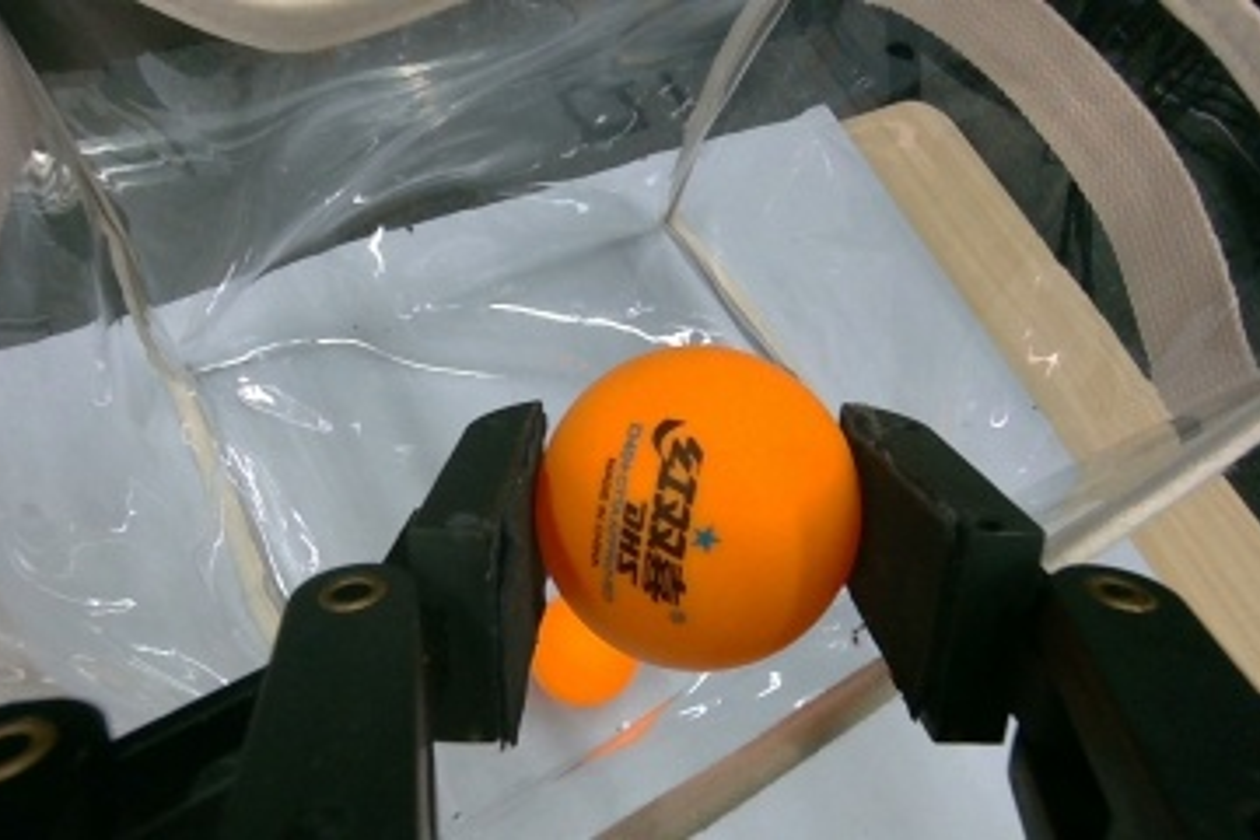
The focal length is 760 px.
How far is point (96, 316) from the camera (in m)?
0.302
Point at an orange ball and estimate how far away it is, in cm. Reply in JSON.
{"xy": [698, 498], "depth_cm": 6.7}
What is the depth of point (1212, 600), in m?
0.377
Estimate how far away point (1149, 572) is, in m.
0.352
